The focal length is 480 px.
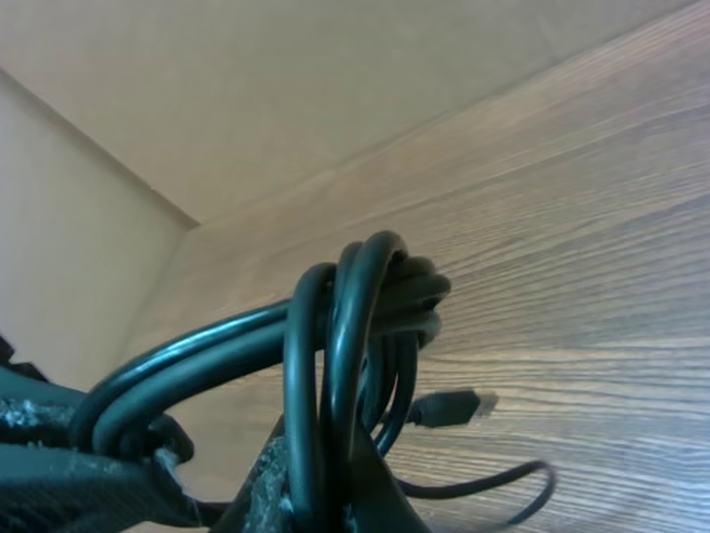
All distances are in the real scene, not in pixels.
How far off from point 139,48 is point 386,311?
31.52 inches

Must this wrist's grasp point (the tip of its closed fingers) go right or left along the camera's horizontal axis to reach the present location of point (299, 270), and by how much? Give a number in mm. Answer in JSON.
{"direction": "left", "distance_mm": 77}

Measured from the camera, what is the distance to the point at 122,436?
89 mm

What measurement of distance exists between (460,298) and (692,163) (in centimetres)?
21.7

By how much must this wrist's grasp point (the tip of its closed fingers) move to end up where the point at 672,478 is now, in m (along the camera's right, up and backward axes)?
(0.189, -0.090, -0.191)

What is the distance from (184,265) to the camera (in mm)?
1016

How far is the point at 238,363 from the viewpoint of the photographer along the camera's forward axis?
0.081 m

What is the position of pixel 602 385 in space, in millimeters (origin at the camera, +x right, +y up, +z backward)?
(172, -83, -339)

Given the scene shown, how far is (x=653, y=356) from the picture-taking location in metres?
0.331

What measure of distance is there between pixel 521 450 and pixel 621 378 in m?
0.086

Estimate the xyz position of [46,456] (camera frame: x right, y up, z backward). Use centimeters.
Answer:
(-5.8, -3.6, -8.7)

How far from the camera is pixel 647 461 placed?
0.299m

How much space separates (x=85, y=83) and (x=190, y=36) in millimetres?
279

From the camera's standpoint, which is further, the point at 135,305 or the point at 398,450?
the point at 135,305

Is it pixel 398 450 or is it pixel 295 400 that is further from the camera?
pixel 398 450

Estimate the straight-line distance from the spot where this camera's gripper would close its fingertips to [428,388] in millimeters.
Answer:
353

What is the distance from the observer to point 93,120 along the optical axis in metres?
0.901

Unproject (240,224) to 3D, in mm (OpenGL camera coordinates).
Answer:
(-226, 83, -939)

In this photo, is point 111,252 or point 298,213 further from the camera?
point 111,252

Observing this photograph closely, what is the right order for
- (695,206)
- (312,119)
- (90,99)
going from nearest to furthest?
(695,206) → (312,119) → (90,99)

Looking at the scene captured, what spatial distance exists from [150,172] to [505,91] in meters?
0.721

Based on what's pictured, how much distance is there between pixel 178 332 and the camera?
0.845m

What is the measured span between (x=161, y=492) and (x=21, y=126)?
106.2 cm

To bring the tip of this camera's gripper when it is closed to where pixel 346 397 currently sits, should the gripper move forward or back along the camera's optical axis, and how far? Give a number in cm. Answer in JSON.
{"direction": "back", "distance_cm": 1.7}

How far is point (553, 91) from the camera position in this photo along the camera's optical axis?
55.3 centimetres

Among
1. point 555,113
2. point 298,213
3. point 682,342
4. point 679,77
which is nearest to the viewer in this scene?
point 682,342

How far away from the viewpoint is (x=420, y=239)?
55.6 cm
